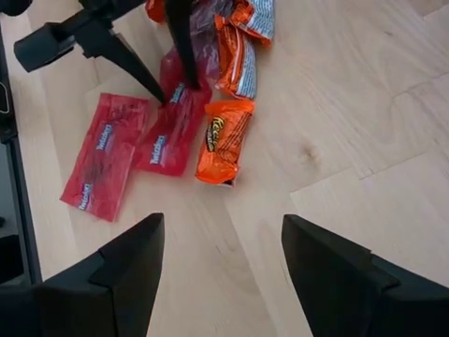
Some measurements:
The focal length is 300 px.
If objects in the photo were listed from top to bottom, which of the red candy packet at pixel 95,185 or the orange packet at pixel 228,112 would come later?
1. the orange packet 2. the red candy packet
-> 2. the red candy packet
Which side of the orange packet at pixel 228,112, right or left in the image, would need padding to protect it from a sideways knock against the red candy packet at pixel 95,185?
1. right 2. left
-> 2. left
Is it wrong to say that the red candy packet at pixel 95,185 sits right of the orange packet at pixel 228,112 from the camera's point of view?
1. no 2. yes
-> 2. yes
